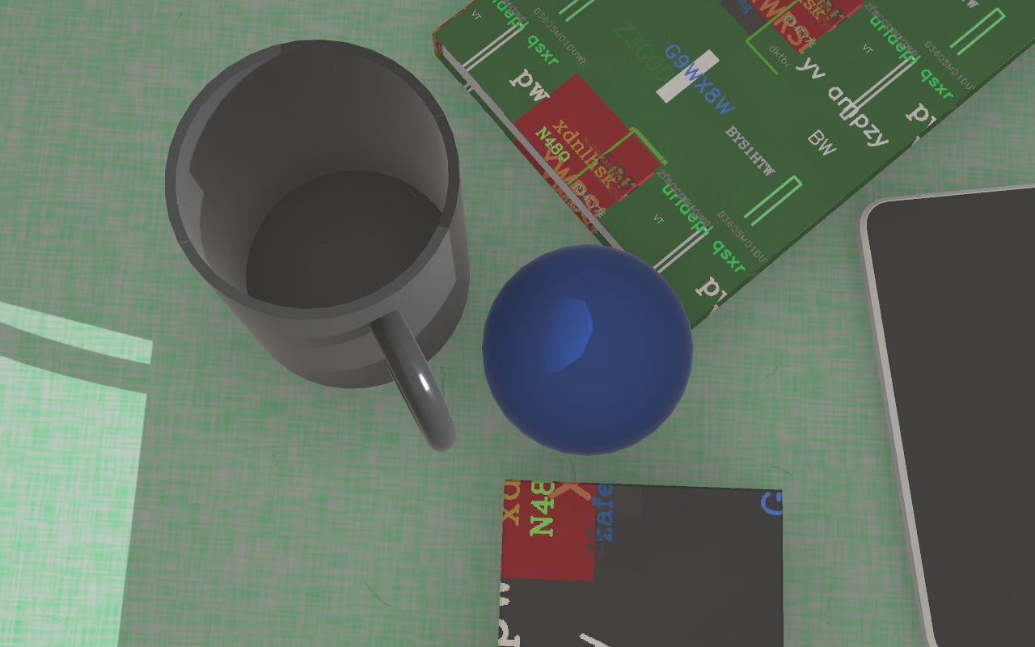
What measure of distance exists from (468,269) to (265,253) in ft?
0.23

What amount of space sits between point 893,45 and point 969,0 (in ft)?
0.11

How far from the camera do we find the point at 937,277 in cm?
45.8

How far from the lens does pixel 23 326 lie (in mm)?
460

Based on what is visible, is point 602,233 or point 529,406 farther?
point 602,233

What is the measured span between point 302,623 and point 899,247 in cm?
23.8

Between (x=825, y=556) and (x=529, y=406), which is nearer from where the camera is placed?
(x=529, y=406)

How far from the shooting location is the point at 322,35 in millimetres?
485

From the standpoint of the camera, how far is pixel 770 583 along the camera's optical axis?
1.366 ft

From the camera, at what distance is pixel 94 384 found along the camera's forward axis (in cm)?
45.6

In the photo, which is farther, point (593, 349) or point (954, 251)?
point (954, 251)

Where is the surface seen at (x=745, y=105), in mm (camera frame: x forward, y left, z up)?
(460, -78, 75)

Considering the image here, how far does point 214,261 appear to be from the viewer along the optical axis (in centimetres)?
40.1

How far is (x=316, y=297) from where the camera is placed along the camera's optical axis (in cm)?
45.9

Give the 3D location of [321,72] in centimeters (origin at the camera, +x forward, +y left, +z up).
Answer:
(38.6, 5.6, 7.2)

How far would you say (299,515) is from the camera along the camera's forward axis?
17.58 inches

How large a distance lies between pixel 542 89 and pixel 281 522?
17.1 cm
